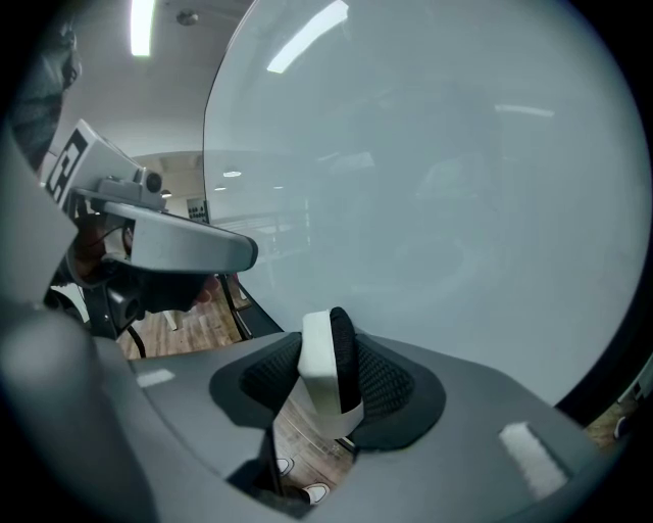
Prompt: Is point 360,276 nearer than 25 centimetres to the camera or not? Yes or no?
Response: Yes

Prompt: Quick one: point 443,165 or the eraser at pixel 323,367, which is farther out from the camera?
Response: The eraser at pixel 323,367

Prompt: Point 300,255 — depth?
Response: 17.3 centimetres

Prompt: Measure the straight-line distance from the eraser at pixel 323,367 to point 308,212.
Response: 12.9 centimetres

